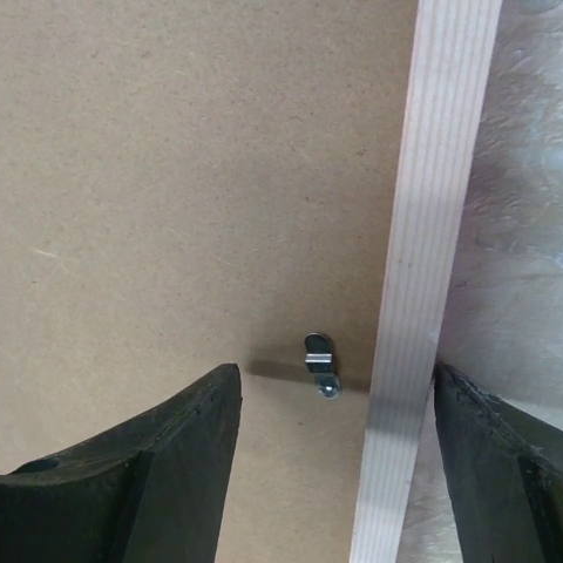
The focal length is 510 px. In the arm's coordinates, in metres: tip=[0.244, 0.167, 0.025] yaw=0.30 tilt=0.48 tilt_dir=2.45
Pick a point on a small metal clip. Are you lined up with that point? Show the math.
Small metal clip: at (320, 364)
Going straight down, the gripper lands at: (345, 361)
Error right in the picture ≈ -0.006 m
Error up in the picture ≈ 0.000 m
Picture right, in the arm's axes = (cos(yaw), sin(yaw)) = (cos(0.30), sin(0.30)) = (0.955, 0.296)
Picture up, in the arm's axes = (-sin(yaw), cos(yaw)) = (-0.296, 0.955)
Move = error right * picture right + error up * picture up = -0.006 * (0.955, 0.296) + 0.000 * (-0.296, 0.955) = (-0.006, -0.002) m
New position = tip + move = (0.244, 0.167) + (-0.006, -0.002) = (0.238, 0.165) m
Distance to move = sqrt((-0.006)^2 + (-0.002)^2) = 0.006 m
Lined up (within 0.02 m)? 0.006 < 0.02, so yes
